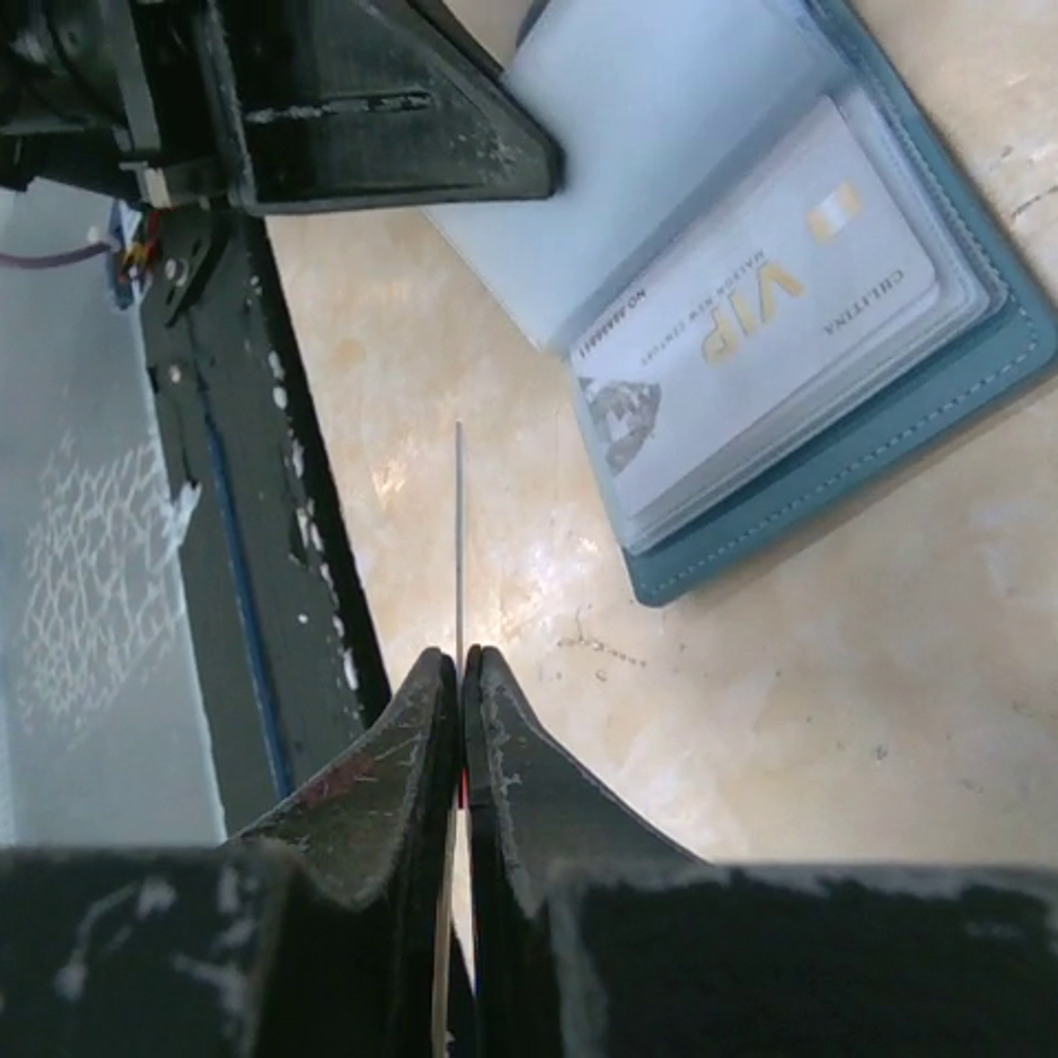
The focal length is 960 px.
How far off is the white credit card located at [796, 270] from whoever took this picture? Around 19.6 cm.
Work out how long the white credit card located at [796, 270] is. Around 8.6 cm.
